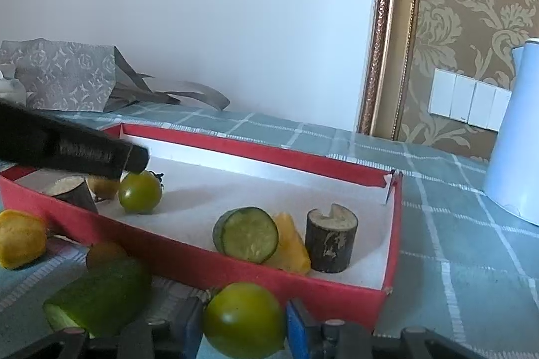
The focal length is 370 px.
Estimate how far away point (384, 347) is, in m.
0.086
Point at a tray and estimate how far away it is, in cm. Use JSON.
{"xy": [212, 175], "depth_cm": 37.9}
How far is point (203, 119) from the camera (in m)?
0.593
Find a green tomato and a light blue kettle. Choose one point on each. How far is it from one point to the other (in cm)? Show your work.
Green tomato: at (140, 193), depth ≈ 28.5 cm
Light blue kettle: at (538, 177), depth ≈ 35.5 cm
Gap across the image ≈ 45.1 cm
Depth gap = 35.5 − 28.5 = 7.0 cm
Straight-line distance = √(gap across the image² + depth gap²) = √(45.1² + 7.0²) = 45.6 cm
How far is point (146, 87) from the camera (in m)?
0.685
